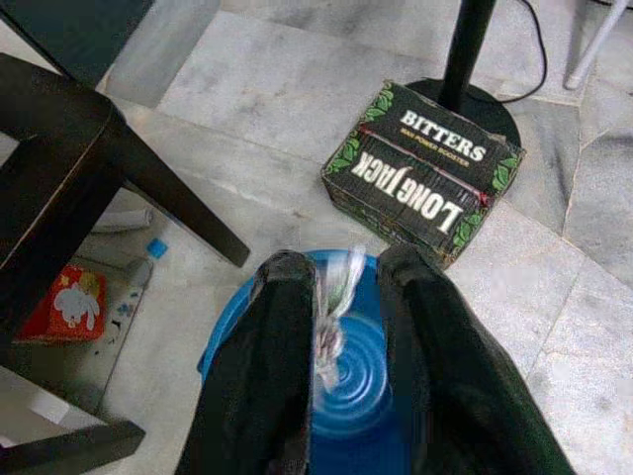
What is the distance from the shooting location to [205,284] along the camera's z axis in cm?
70.6

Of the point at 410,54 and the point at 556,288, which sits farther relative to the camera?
the point at 410,54

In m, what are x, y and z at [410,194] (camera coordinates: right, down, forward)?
(0.131, -0.055, 0.558)

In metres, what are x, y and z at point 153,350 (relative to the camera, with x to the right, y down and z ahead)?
(-0.277, 0.199, 0.683)

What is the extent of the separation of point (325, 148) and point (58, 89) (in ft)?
1.593

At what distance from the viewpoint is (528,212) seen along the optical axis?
2.195 ft

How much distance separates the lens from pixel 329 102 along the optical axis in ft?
2.575

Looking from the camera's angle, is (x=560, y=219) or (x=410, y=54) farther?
(x=410, y=54)

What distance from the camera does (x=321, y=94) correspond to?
2.600 feet

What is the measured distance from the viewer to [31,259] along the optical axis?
1.008ft

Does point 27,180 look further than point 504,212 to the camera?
No

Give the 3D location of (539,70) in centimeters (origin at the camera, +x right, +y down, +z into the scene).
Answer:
(41.4, -30.2, 74.1)

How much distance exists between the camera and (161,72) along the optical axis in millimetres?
852

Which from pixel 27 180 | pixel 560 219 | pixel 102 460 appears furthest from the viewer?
pixel 560 219

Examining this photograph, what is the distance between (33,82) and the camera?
33.4 centimetres

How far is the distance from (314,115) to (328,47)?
161 mm

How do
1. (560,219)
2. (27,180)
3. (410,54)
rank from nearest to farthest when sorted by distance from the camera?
1. (27,180)
2. (560,219)
3. (410,54)

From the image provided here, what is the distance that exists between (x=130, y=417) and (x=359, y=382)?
1.240 ft

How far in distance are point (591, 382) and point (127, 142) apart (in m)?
0.678

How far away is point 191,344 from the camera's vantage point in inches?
26.69

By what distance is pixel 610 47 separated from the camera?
2.415ft

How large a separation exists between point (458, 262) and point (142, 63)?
76.6 centimetres

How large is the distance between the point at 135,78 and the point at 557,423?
0.989 meters
